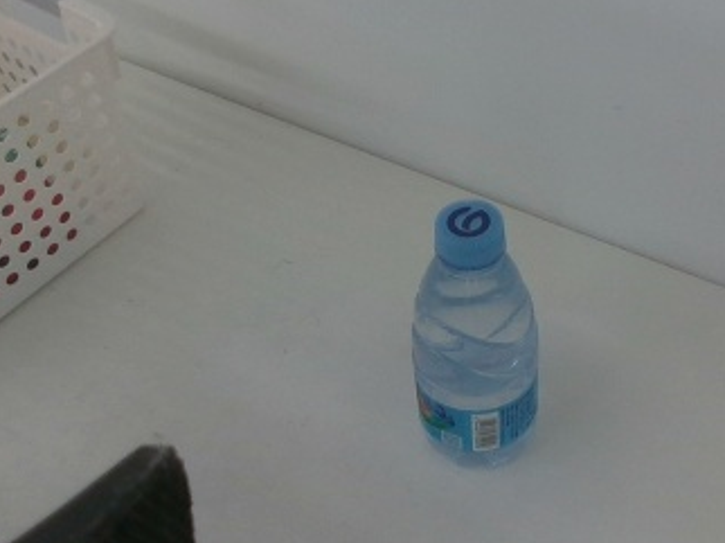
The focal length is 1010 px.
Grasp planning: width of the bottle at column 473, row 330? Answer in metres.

roughly 0.061 metres

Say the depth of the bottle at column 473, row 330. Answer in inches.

roughly 18.8 inches

